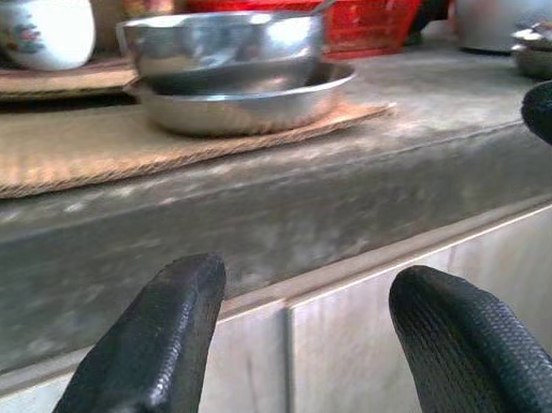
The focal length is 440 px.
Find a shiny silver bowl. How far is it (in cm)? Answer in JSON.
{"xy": [203, 53], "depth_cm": 26.5}
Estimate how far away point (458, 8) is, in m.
0.680
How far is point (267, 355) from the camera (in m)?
0.314
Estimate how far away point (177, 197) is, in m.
0.226
